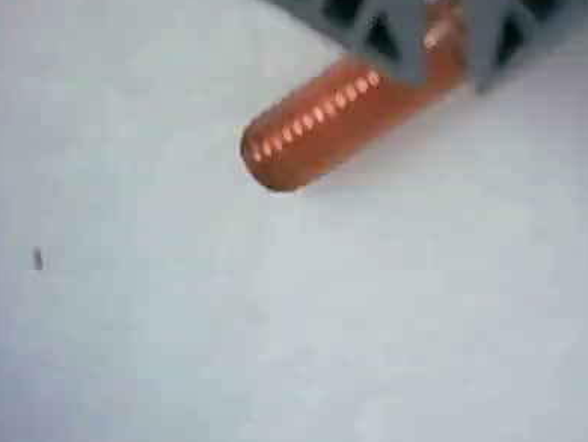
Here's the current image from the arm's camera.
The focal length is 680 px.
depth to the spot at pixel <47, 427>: 152 mm
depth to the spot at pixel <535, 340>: 194 mm
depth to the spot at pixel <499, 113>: 205 mm
